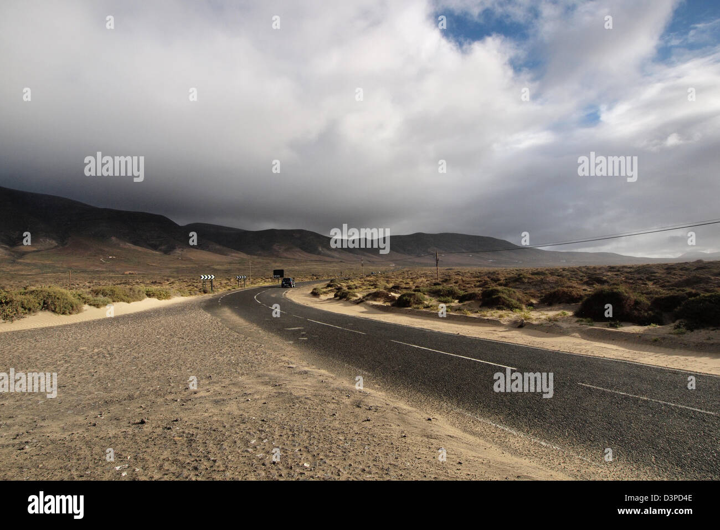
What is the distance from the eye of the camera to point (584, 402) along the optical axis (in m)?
6.34

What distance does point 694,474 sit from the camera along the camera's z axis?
3895mm

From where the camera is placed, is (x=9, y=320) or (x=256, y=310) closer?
(x=9, y=320)

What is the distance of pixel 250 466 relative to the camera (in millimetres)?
3723

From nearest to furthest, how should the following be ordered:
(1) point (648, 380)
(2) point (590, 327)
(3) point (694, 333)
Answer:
(1) point (648, 380) → (3) point (694, 333) → (2) point (590, 327)

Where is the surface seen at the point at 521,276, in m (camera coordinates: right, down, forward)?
(18.18, 1.28, 39.12)

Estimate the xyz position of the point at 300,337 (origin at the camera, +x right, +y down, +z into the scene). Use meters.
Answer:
(-2.32, 2.84, 13.55)

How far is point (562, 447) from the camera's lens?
4645 mm

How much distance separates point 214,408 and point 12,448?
93.1 inches

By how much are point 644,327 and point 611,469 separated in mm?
13435

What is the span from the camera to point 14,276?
2968 inches

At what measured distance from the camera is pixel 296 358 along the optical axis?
396 inches

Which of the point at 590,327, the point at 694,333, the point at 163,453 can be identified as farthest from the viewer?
the point at 590,327

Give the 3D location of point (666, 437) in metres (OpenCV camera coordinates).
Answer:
(4.29, 2.41, 4.87)

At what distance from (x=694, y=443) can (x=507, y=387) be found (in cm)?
302

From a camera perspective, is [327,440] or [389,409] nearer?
[327,440]

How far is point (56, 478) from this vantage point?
3420 millimetres

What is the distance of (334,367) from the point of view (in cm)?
912

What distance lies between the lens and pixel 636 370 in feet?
27.9

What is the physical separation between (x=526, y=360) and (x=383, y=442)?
6668 millimetres

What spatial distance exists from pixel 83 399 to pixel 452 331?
41.6 ft

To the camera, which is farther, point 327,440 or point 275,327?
point 275,327
